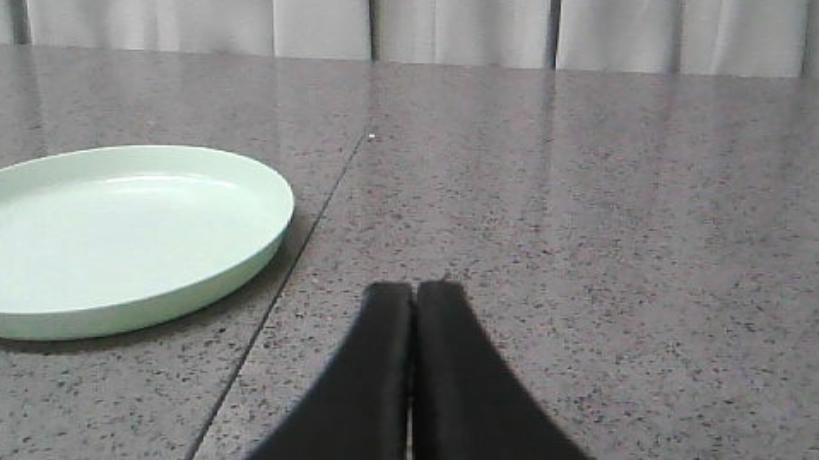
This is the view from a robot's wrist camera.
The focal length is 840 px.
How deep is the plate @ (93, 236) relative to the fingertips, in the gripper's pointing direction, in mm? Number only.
276
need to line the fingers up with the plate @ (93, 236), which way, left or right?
left
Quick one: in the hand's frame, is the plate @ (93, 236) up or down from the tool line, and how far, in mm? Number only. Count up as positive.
-132
